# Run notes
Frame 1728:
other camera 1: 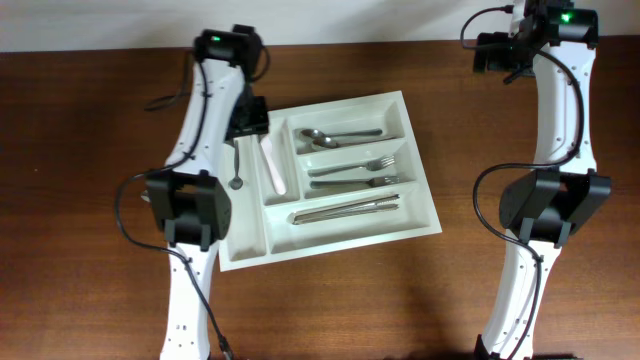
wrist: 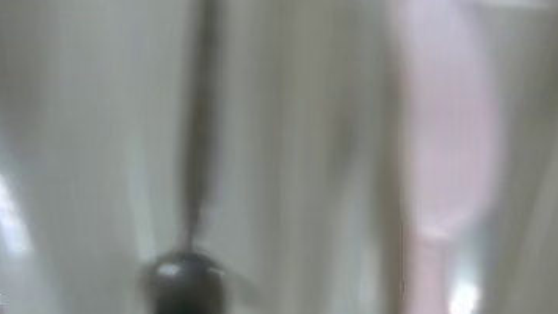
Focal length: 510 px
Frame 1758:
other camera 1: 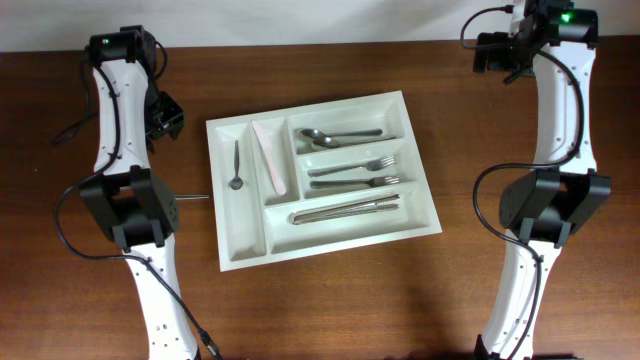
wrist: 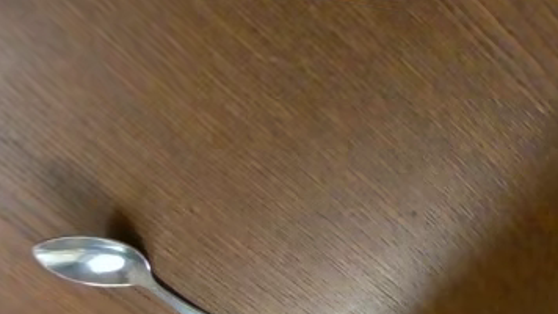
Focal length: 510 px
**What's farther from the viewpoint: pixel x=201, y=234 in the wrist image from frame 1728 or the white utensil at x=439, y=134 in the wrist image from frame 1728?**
Pixel x=201, y=234 in the wrist image from frame 1728

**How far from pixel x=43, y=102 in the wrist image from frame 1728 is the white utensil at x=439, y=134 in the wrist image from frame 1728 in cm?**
About 12.1 cm

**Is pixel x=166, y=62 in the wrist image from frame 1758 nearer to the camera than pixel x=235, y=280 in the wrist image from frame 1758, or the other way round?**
Pixel x=166, y=62 in the wrist image from frame 1758

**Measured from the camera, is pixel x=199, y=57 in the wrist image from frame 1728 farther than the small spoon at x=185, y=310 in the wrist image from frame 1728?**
No

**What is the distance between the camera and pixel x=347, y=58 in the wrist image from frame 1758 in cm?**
About 15.3 cm

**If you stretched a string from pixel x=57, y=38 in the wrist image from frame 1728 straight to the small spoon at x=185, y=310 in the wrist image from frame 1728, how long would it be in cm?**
About 10.2 cm

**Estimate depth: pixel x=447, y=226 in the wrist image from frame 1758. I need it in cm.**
About 16.8 cm

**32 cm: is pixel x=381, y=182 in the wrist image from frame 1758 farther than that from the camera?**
No

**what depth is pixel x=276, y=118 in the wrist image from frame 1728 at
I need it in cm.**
About 15.9 cm

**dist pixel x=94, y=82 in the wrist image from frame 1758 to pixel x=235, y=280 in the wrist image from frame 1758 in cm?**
About 8.6 cm

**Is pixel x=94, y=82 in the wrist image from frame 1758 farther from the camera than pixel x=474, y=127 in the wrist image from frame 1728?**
Yes

